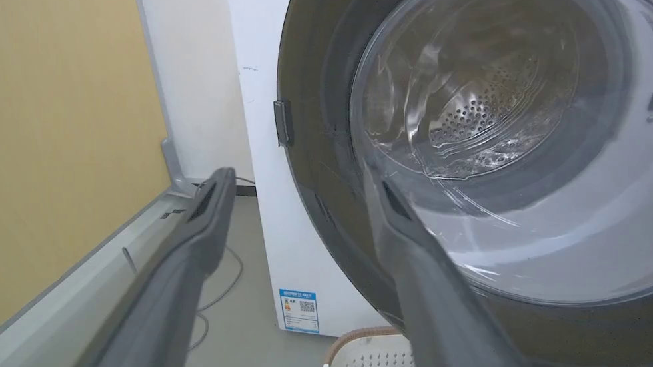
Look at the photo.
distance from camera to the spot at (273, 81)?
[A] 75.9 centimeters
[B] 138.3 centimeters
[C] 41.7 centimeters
[C] 41.7 centimeters
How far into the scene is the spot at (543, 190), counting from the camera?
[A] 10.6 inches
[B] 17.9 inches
[B] 17.9 inches
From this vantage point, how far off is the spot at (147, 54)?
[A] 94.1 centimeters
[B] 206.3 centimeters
[A] 94.1 centimeters
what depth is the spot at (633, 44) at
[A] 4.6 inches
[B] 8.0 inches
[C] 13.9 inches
[C] 13.9 inches
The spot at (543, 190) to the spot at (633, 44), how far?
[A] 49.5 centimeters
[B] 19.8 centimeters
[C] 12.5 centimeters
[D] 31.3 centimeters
[B] 19.8 centimeters
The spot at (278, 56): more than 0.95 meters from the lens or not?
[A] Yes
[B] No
[B] No
